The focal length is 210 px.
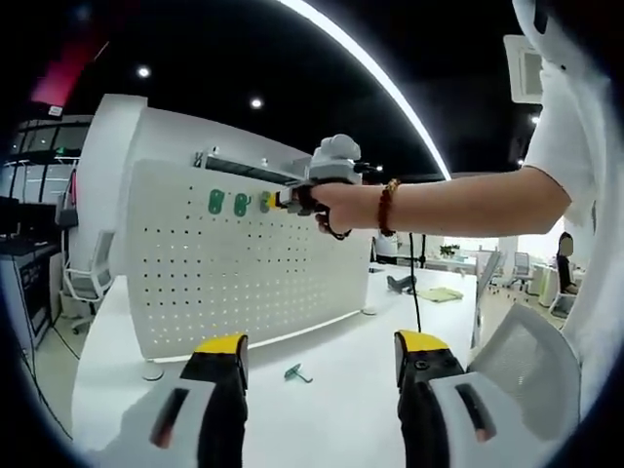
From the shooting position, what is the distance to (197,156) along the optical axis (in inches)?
89.21

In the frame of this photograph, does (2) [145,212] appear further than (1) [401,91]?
No

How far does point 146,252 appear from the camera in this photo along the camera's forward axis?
0.838ft

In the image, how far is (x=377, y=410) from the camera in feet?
0.754

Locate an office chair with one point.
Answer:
(93, 278)

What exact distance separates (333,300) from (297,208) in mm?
369

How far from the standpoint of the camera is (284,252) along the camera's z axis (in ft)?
1.518

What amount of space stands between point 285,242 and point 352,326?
339mm

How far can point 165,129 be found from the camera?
74.46 inches

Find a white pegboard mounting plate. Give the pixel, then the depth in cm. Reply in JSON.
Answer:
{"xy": [244, 273], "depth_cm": 39.4}

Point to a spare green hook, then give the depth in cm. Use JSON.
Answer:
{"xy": [295, 372], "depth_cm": 32.8}

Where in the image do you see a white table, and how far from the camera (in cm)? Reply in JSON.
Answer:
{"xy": [331, 409], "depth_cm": 23.8}

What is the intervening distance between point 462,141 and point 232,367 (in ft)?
14.732

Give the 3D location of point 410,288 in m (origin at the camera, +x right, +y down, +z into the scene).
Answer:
(0.494, 0.262, 0.989)

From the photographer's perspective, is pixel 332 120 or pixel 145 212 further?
pixel 332 120

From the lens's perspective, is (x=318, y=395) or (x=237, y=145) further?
(x=237, y=145)

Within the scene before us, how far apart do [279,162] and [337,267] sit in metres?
3.152

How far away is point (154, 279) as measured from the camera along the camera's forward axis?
0.266m

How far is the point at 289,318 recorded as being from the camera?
485 mm

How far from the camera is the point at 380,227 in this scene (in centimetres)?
21.9

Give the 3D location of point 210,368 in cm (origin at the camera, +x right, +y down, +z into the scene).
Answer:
(-4.6, 5.6, 6.7)
